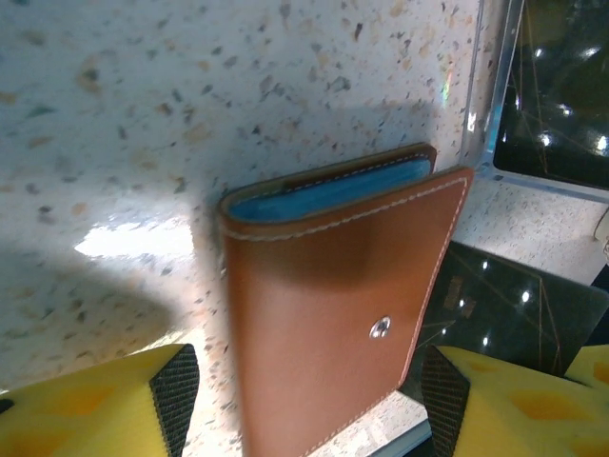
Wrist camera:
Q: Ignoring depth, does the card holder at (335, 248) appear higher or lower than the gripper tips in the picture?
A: Higher.
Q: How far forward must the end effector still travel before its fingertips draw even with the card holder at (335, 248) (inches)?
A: Approximately 0.3 in.
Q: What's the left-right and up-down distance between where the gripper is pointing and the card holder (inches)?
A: Right 0.2 in, up 1.2 in.
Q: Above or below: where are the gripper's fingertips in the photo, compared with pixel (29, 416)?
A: Above.
